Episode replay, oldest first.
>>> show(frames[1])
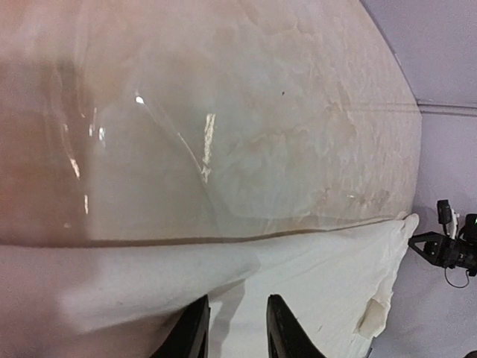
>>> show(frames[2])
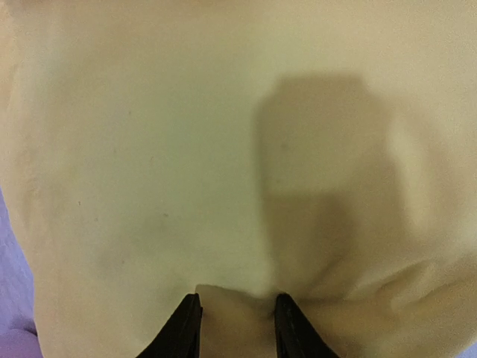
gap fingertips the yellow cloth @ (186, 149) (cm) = 6.5
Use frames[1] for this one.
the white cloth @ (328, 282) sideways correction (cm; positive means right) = +7.3
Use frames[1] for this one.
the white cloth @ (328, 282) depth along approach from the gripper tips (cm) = 6.7
